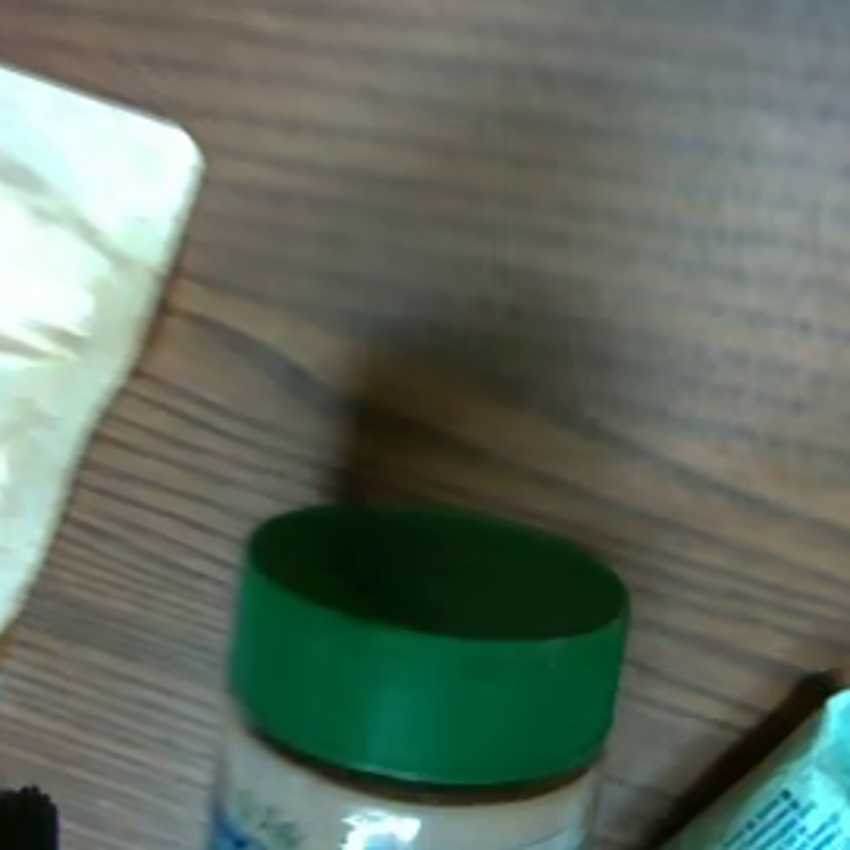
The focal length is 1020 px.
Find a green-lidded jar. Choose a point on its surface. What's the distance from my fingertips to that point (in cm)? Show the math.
Where the fingertips would meet: at (455, 849), depth ≈ 9.5 cm
Green-lidded jar: at (428, 638), depth ≈ 13.8 cm
Ahead = object depth − fingertip depth = 13.8 − 9.5 = 4.3 cm
Right of the fingertips ≈ -0.4 cm
Down from the fingertips ≈ -1.3 cm
Distance = √(ahead² + right² + down²) = √(4.3² + (-0.4)² + (-1.3)²) = 4.5 cm
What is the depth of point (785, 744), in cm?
19.6
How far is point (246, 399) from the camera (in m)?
0.205
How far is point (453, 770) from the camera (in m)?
0.141
